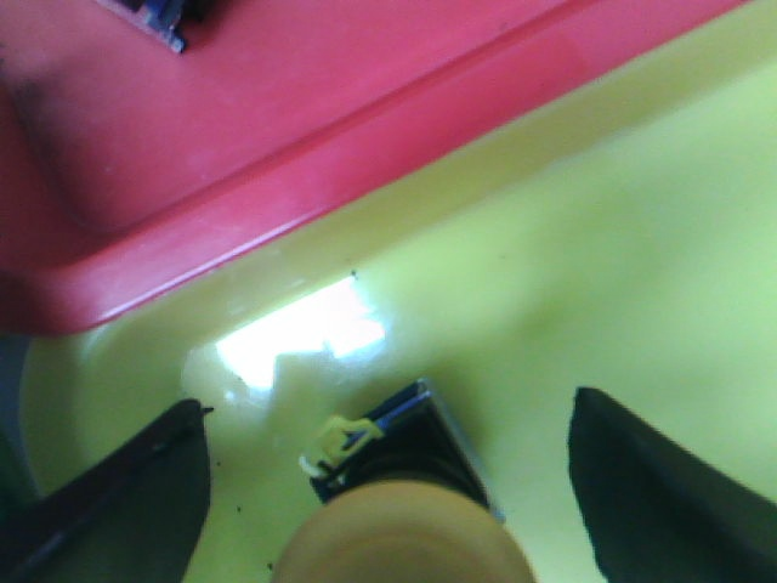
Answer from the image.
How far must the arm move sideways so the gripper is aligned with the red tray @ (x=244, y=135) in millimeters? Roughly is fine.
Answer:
Left by 38 mm
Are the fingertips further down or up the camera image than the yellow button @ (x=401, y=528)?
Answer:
Up
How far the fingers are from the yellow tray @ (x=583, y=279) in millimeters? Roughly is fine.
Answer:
~66 mm
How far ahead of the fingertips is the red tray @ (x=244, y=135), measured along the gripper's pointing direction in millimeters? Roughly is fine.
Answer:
~59 mm
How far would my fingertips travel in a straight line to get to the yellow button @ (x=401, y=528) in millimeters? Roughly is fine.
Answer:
~39 mm
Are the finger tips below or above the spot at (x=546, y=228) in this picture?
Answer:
Below
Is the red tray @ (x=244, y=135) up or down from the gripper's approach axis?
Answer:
Up
